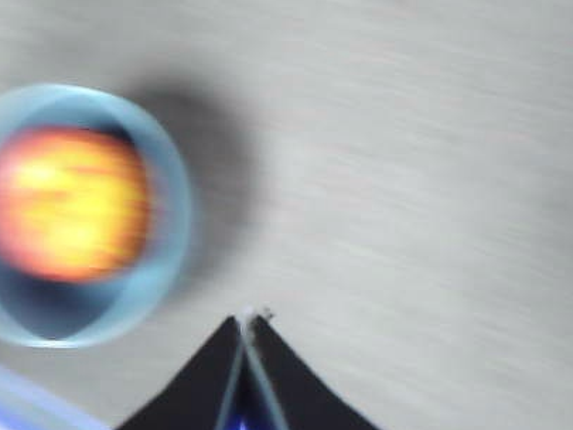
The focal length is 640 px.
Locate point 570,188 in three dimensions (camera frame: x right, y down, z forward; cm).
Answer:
(12.1, -1.1, 28.2)

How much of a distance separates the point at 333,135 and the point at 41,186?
0.141 m

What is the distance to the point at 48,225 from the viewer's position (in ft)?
0.931

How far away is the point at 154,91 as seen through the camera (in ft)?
1.145

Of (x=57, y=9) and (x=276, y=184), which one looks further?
(x=57, y=9)

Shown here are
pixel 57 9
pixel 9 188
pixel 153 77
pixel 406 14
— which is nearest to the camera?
pixel 9 188

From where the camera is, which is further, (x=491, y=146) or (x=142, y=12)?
(x=142, y=12)

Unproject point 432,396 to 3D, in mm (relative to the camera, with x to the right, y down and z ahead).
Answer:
(64, 80, 287)

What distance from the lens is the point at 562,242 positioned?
28.0cm

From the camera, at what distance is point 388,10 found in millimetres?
315

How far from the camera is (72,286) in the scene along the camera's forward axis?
1.069ft

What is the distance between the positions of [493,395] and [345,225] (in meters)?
0.097

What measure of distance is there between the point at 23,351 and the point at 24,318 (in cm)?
7.3

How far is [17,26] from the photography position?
1.255ft

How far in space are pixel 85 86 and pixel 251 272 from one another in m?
0.149

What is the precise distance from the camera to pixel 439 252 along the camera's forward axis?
11.58 inches

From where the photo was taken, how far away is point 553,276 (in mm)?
280
